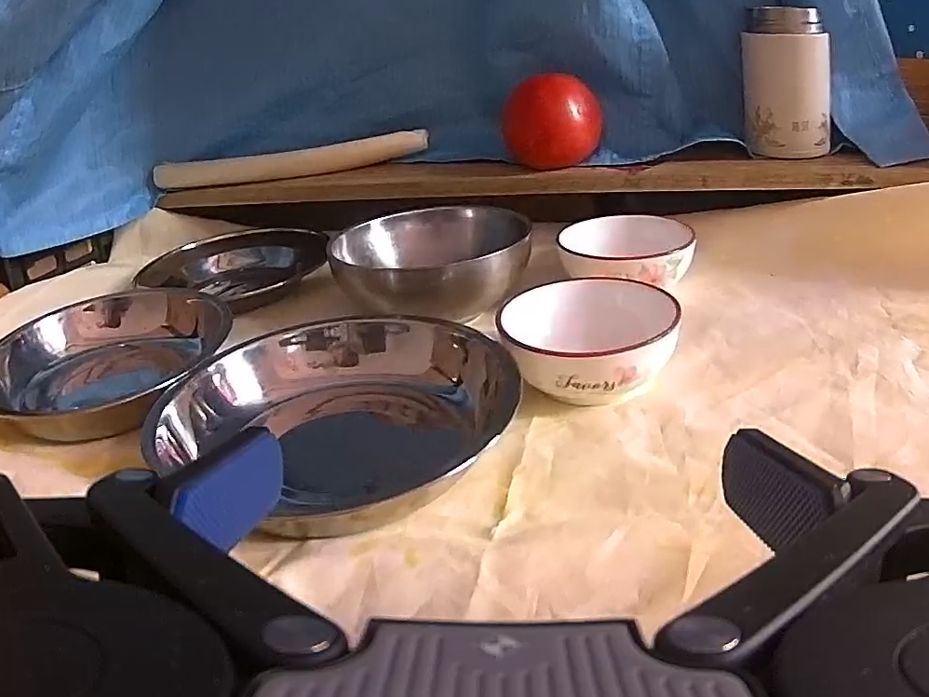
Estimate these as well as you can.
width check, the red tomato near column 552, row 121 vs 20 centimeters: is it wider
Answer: No.
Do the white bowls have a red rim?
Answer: Yes, both white bowls have a dark red rim.
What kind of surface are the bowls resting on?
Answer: They are resting on a wrinkled, cream-coloured covering.
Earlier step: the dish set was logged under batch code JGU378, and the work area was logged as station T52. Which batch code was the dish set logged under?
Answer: The dish set was logged under batch code JGU378.
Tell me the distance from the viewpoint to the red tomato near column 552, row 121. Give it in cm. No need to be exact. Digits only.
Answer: 47
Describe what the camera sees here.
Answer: Several shiny metal bowls and dishes sit next to two white bowls with floral decoration, in front of an open black gripper. Behind them, a wooden ledge holds a long pale stick-like object, a round red object and a light-coloured bottle with a metallic lid. A blue cloth hangs at the back.
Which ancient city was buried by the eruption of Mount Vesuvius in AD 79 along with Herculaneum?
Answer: Pompeii
